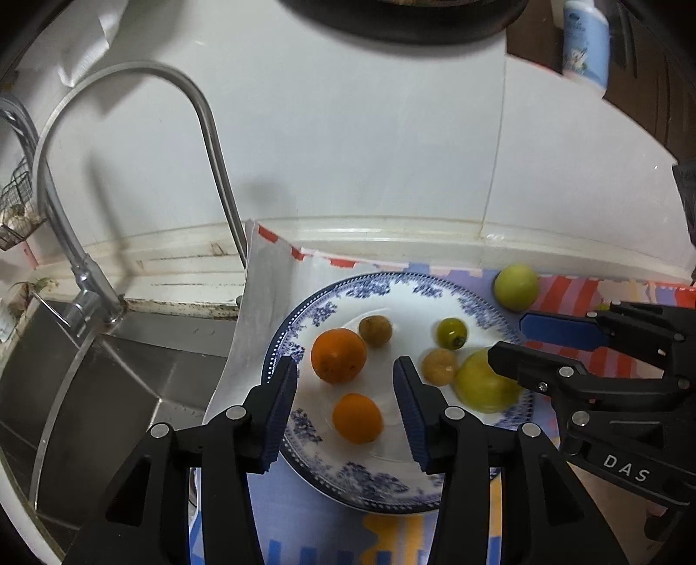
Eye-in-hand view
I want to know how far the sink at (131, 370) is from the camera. 0.230 meters.
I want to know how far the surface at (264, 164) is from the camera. 0.231 meters.
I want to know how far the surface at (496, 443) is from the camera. 0.063 meters.
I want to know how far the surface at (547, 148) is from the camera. 0.178 meters.
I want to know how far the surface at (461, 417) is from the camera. 0.073 meters.
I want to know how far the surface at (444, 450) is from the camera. 0.065 meters.
